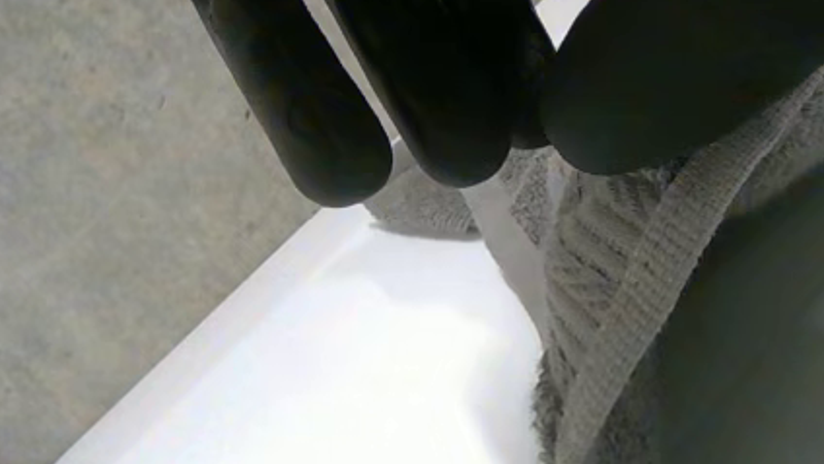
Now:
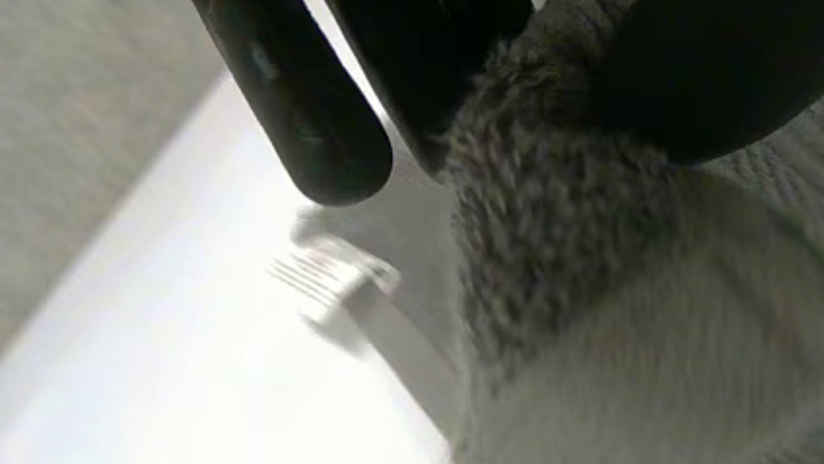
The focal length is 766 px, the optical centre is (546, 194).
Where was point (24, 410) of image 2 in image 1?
out of view
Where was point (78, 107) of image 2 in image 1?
[195, 209]
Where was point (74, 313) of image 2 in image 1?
[141, 414]
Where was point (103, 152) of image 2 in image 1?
[209, 255]
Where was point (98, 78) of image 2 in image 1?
[218, 184]
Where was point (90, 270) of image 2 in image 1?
[169, 371]
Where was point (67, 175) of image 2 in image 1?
[171, 273]
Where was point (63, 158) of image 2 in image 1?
[171, 255]
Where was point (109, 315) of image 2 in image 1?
[166, 424]
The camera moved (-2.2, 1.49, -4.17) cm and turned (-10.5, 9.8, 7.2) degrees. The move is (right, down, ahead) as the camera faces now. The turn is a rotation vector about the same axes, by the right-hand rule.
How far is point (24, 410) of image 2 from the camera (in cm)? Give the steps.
Match in image 1: out of view, so can't triangulate
Depth ≈ 51.8 cm
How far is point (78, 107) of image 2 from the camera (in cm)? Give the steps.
Match in image 1: (195, 209)
Lens distortion: small
With the camera's turn undone = (195, 209) rotated by (10.5, -9.8, -7.2) degrees = (13, 120)
Parallax in x = 13 − 78 = -65 px
Pixels from centre = 13 − 546 = -533 px
Depth = (focal length × move right − pixels from centre × move ahead) / parallax = (766 × (-2.2) − (-533) × (-4.17)) / (-65) = (-1685.2 − 2222.61) / (-65) = -3907.81 / (-65) = 60.1 cm
